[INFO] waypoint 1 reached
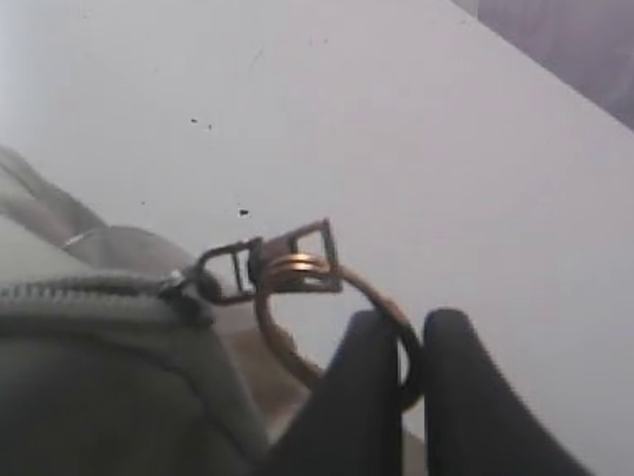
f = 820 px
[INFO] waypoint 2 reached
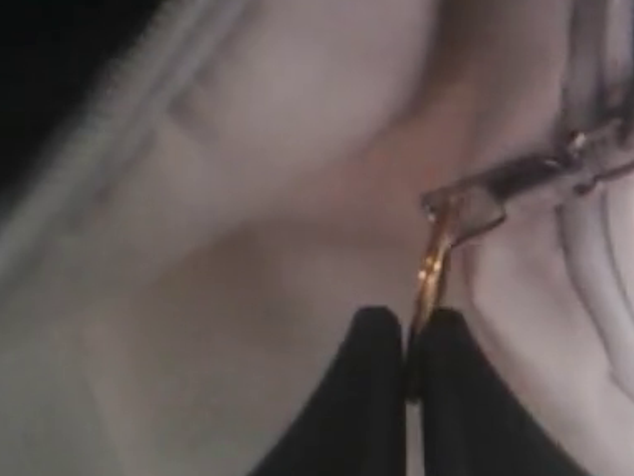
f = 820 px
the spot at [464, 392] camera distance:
3.6 inches
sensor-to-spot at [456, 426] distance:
3.4 inches
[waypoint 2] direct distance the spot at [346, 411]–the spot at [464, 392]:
0.5 inches
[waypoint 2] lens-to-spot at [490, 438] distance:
3.3 inches
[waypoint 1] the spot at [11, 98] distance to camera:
20.5 inches
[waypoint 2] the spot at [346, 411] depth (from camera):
3.6 inches
